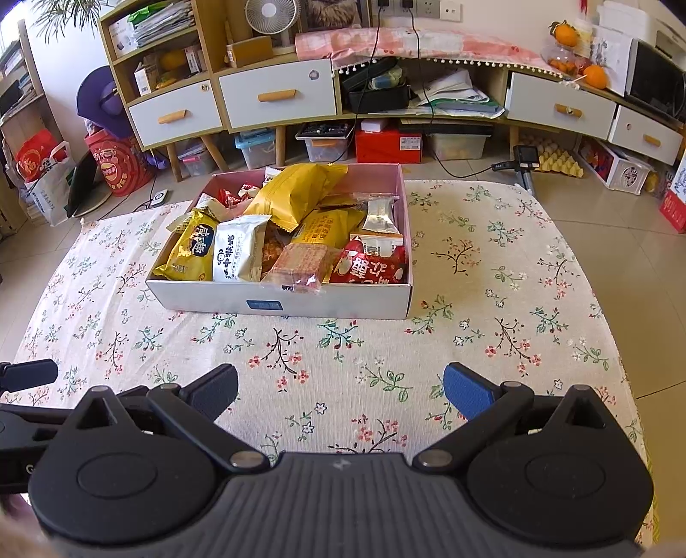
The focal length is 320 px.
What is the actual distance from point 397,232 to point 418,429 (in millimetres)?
178

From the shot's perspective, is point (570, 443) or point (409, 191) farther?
point (409, 191)

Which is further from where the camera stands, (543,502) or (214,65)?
(214,65)

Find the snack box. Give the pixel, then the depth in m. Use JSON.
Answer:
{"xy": [326, 303], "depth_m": 0.266}

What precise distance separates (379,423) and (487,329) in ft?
0.42

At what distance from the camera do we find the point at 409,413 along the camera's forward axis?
224 mm

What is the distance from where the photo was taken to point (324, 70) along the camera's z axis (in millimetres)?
790

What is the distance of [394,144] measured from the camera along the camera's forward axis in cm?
98.6

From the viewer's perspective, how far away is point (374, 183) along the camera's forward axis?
0.38 meters

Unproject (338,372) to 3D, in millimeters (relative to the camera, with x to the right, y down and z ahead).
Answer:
(-2, 64, 251)

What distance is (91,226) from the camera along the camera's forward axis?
17.90 inches

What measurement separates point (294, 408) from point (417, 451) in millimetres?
98

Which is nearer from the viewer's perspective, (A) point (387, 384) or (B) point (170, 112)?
(A) point (387, 384)

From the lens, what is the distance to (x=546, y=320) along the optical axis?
259mm

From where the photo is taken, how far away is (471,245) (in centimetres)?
32.9

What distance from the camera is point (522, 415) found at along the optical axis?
70mm

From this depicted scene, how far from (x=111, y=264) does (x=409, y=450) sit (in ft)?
1.47

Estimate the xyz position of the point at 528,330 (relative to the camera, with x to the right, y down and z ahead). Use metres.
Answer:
(0.173, 0.036, 0.255)
